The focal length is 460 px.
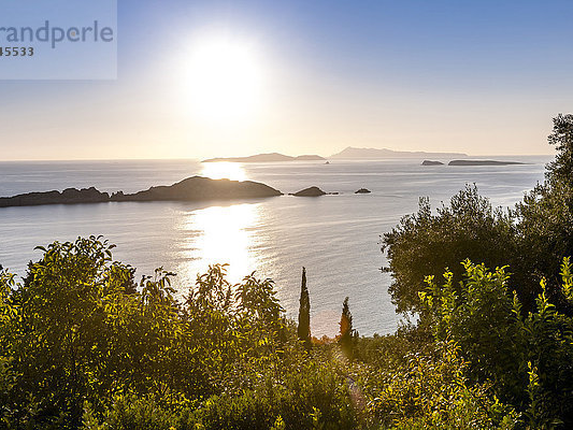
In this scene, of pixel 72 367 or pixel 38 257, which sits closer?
pixel 72 367

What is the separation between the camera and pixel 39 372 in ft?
28.5

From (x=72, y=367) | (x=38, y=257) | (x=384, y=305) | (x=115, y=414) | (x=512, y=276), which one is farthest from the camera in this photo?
(x=38, y=257)

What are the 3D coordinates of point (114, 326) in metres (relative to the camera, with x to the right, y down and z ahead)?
(-3.59, 2.32, 9.44)

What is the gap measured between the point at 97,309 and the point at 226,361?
9.66 ft

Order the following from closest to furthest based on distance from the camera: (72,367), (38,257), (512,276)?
1. (72,367)
2. (512,276)
3. (38,257)

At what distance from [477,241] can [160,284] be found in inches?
828

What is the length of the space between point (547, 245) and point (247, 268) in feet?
195

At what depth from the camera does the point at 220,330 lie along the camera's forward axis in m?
10.2

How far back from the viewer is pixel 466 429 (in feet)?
23.8

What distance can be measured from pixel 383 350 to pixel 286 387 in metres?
25.1

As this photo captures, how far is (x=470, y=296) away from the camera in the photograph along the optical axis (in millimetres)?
10469

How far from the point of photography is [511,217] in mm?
29058

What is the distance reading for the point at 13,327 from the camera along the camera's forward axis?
9062 mm

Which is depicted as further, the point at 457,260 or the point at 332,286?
the point at 332,286

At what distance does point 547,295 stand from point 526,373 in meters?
15.5

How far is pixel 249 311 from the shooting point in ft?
34.8

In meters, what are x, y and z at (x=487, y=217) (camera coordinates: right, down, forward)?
(12.33, 0.17, 28.26)

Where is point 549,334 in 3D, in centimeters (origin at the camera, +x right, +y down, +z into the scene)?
(560, 255, 983)

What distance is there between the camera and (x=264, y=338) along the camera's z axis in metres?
10.3

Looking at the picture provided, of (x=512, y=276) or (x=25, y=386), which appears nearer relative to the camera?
(x=25, y=386)

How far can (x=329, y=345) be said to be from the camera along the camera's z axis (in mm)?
46220

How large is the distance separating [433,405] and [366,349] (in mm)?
35705
